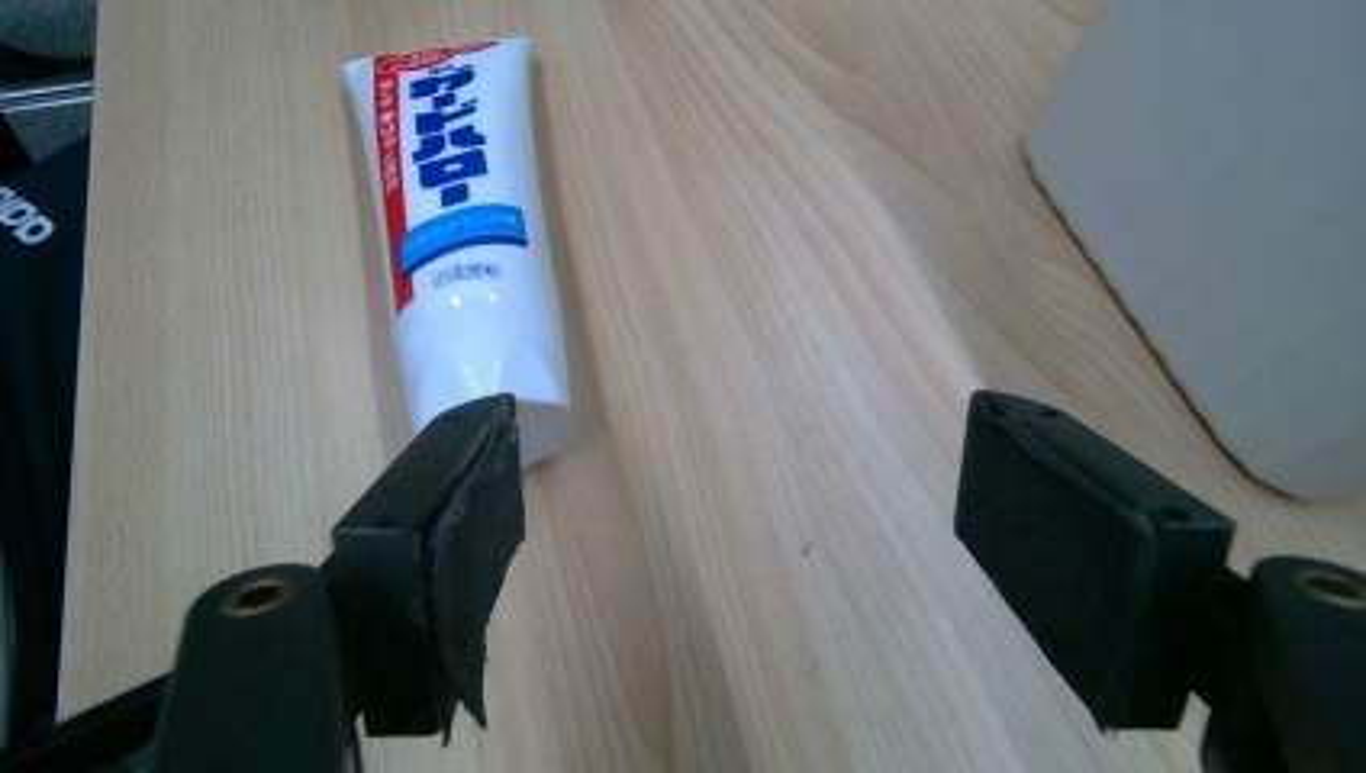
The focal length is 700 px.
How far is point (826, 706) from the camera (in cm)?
15.8
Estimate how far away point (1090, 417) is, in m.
0.195
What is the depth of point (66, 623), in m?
0.159
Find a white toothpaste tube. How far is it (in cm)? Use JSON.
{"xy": [442, 98], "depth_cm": 20.5}
